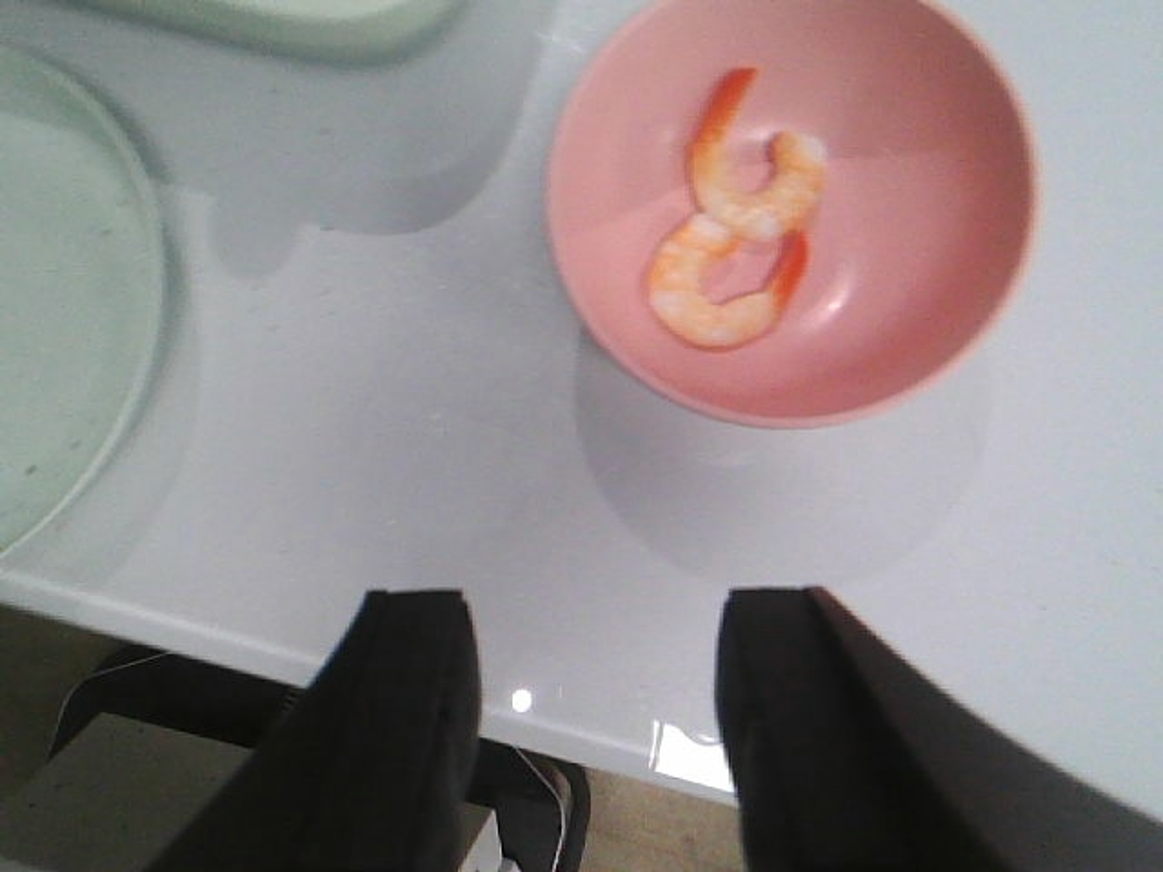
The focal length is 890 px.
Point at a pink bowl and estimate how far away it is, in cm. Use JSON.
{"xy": [918, 235], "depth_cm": 27.9}
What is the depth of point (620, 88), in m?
0.269
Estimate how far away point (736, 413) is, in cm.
23.7
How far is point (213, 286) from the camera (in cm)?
30.9
